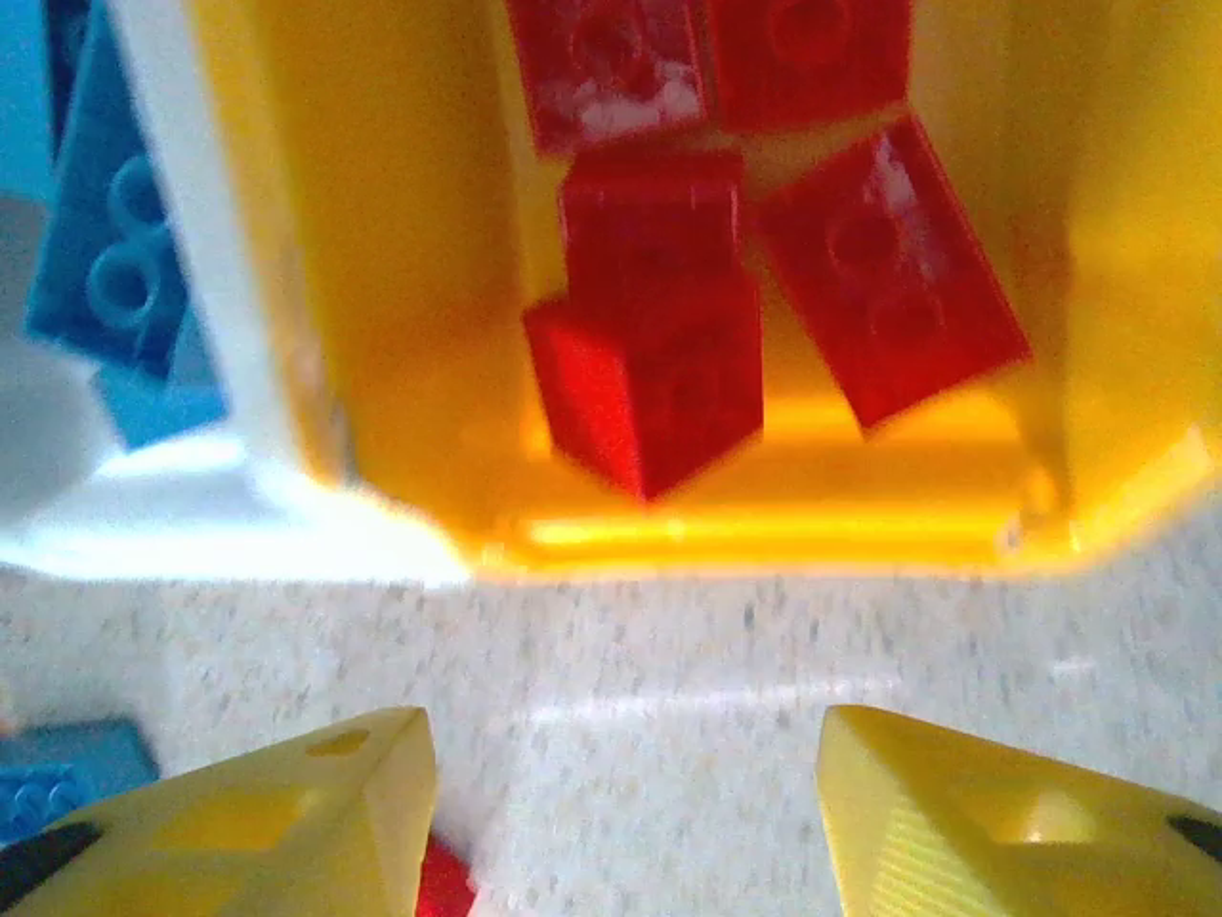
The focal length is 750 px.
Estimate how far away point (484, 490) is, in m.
0.138
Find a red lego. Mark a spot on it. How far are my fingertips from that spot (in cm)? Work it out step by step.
Where the fingertips would meet: at (624, 743), depth ≈ 9.3 cm
Red lego: at (892, 287), depth ≈ 13.1 cm
Forward = object depth − fingertip depth = 13.1 − 9.3 = 3.8 cm
Right of the fingertips ≈ 4.7 cm
Down from the fingertips ≈ -6.6 cm
Straight-line distance = √(forward² + right² + down²) = √(3.8² + 4.7² + (-6.6)²) = 8.9 cm
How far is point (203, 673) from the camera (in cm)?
24.1
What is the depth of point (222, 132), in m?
0.092
